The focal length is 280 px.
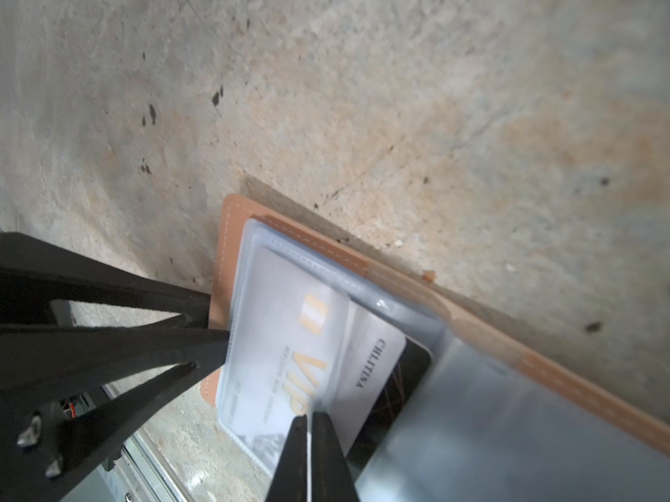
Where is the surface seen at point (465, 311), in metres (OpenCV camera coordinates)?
(0.034, 0.015, 0.077)

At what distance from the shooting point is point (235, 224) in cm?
10.1

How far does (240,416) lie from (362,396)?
5.9 centimetres

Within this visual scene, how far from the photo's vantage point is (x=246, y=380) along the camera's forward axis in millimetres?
107

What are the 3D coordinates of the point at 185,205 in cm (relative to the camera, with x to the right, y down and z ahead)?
(-7.3, -2.0, 13.2)

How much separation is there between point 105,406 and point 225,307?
0.184ft

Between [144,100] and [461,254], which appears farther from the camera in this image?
[144,100]

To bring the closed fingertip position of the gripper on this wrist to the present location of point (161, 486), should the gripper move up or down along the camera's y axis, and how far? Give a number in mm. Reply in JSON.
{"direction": "down", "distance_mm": 116}

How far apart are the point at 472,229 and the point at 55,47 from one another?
10.16 inches

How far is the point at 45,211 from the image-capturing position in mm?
229

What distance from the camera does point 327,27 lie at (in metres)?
0.087

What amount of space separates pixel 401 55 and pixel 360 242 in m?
0.048

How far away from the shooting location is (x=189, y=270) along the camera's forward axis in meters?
0.139

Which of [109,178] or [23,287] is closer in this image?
[23,287]

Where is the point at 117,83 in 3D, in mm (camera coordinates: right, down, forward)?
(-115, -82, 144)

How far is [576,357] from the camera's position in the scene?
7.0cm

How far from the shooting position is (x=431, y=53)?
0.248 feet

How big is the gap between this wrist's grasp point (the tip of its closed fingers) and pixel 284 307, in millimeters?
39

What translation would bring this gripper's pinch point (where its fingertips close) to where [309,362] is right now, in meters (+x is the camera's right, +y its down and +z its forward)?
(0.001, -0.022, 0.001)

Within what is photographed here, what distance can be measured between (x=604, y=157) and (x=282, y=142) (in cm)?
8.3

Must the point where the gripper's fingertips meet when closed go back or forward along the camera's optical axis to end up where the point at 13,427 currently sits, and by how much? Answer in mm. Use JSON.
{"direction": "back", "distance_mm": 29}

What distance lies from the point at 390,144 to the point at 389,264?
0.106 feet

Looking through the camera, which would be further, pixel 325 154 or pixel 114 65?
pixel 114 65

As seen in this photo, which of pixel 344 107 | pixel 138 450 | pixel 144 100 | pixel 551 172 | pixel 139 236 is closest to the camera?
pixel 551 172

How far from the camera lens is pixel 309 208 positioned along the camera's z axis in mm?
99

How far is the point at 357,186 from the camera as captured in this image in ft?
0.293

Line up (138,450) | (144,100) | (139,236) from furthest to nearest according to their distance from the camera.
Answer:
(138,450) > (139,236) > (144,100)
